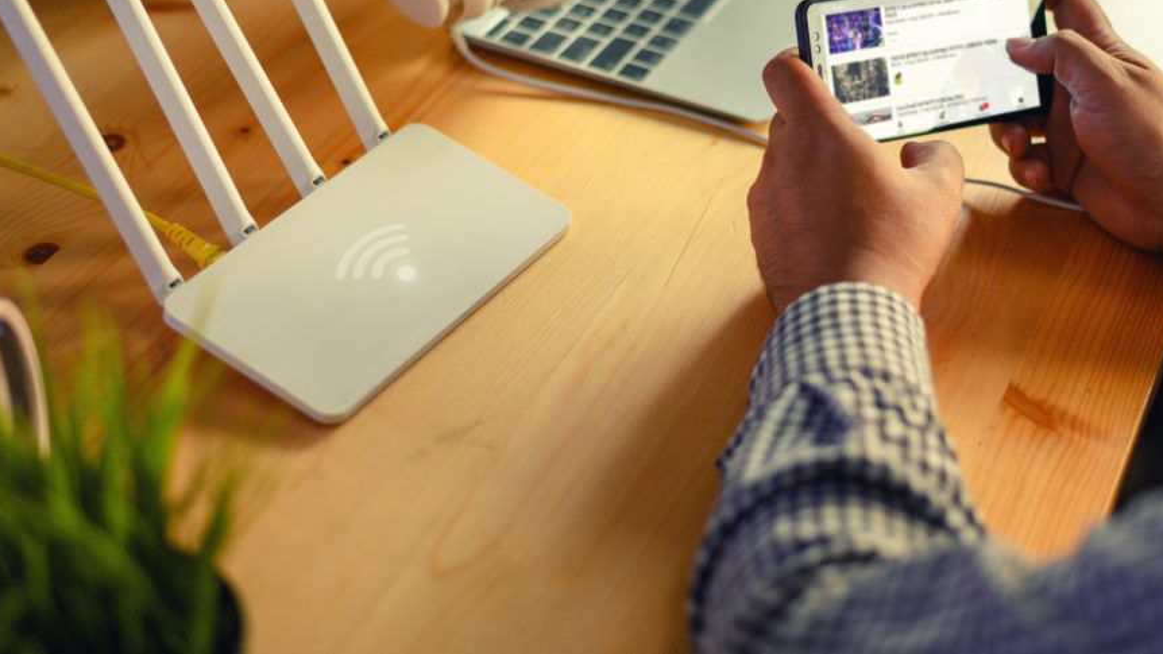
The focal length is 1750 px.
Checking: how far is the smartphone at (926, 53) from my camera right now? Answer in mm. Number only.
915
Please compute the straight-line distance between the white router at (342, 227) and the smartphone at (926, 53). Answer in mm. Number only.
315
